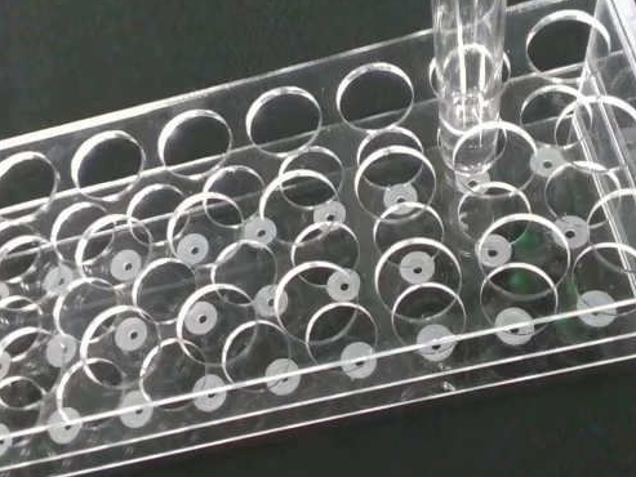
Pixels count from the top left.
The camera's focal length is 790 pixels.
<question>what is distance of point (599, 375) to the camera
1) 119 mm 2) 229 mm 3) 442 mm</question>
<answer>2</answer>
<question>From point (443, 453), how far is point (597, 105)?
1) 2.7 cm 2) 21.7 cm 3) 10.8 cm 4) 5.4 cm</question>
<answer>3</answer>
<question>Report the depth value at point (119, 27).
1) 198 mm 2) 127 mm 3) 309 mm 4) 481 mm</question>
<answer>3</answer>
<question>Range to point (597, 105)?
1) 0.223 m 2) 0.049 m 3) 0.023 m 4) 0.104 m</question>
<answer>1</answer>
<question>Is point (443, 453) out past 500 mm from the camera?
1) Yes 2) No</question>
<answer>2</answer>
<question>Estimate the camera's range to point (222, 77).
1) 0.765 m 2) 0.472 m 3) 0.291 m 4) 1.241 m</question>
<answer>3</answer>
